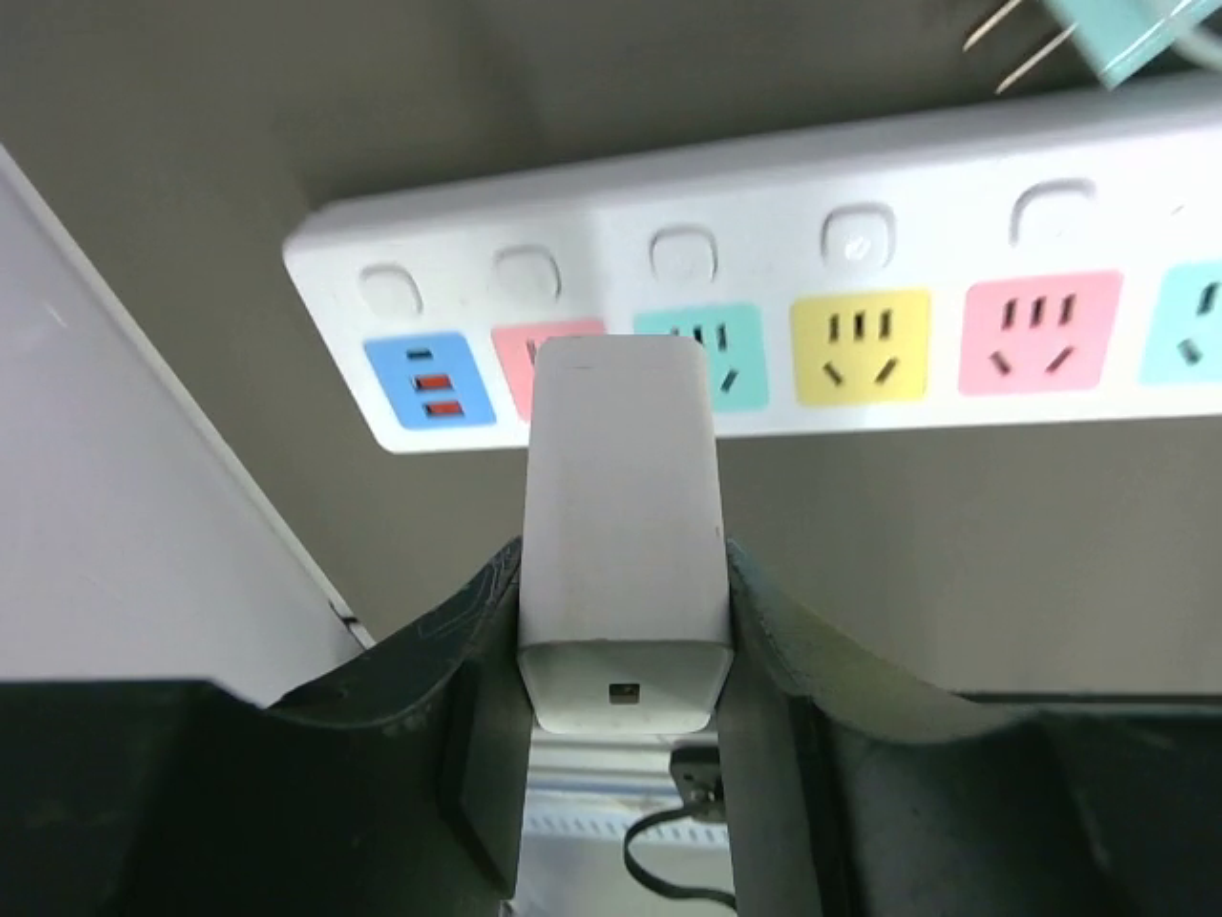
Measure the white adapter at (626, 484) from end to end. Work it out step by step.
Physical span ≈ 6.9 cm
Endpoints: (626, 337), (626, 732)
Span in the image = 732 − 337 = 395 px
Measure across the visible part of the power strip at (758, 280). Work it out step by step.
Physical span ≈ 8.0 cm
Endpoints: (751, 140), (766, 434)
Span in the image = √((766 − 751)² + (434 − 140)²) = 294 px
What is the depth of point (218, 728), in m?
0.039
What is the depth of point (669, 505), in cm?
11.6
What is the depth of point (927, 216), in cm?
17.1
